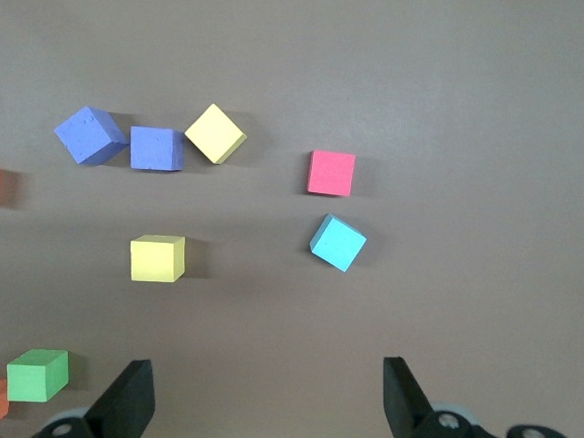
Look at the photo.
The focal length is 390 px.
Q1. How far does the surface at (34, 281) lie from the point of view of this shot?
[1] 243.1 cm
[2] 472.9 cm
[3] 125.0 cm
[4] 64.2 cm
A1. [4] 64.2 cm

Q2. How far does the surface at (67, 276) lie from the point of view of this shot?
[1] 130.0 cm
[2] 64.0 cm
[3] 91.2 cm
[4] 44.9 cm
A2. [2] 64.0 cm

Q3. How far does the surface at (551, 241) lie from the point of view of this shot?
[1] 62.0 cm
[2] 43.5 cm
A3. [1] 62.0 cm

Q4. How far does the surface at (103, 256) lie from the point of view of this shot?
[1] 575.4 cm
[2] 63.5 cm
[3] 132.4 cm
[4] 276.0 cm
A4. [2] 63.5 cm

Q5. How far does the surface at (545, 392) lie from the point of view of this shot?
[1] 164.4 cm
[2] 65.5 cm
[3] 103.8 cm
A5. [2] 65.5 cm

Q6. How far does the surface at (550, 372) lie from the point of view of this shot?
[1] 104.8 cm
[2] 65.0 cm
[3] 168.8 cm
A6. [2] 65.0 cm

